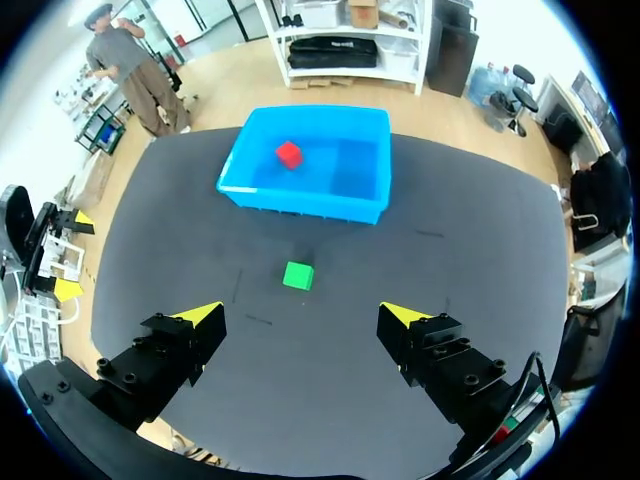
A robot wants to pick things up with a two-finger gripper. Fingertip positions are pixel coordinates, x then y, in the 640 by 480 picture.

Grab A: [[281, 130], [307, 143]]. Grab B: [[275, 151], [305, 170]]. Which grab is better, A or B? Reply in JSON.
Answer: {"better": "B", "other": "misses"}

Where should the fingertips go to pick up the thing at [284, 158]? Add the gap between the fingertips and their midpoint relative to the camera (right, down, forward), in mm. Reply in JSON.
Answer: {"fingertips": [[278, 168], [303, 150]], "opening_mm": 54, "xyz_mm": [-29, -123, 338]}

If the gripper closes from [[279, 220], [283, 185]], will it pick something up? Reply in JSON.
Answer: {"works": true}

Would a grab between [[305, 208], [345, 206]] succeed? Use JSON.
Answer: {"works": false, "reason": "too_narrow"}

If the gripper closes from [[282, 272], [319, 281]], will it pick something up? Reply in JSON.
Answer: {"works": true}

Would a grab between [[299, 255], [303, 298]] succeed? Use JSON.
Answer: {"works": true}

